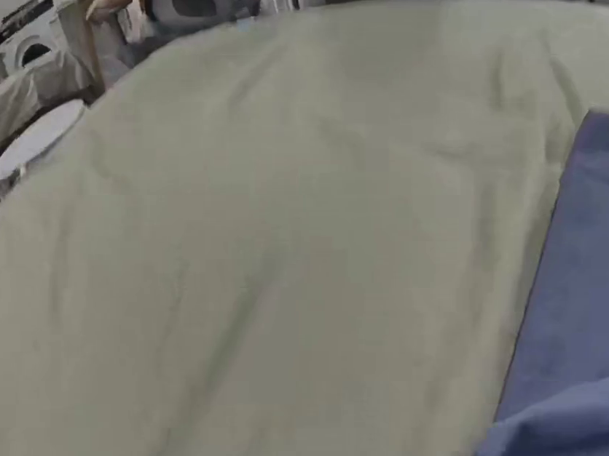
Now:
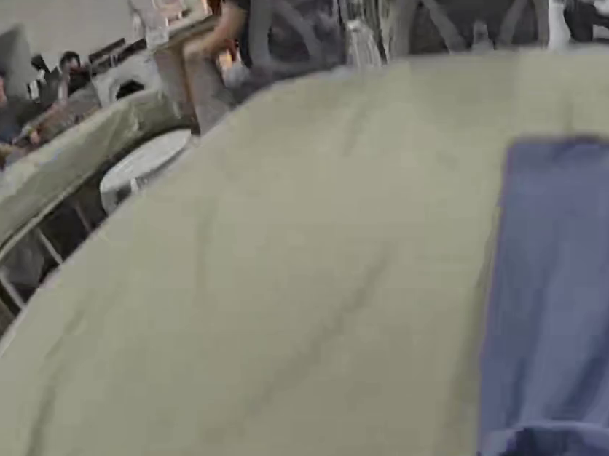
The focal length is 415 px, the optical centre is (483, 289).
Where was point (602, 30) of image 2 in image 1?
out of view
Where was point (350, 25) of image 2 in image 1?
out of view
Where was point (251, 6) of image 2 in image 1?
out of view
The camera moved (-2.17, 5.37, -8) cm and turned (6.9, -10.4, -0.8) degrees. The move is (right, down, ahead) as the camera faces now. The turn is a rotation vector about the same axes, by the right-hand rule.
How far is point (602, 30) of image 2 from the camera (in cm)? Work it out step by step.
Match in image 1: out of view, so can't triangulate
Estimated depth ≈ 299.5 cm
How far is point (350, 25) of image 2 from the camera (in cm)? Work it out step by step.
Match in image 1: out of view, so can't triangulate
Estimated depth ≈ 125.0 cm
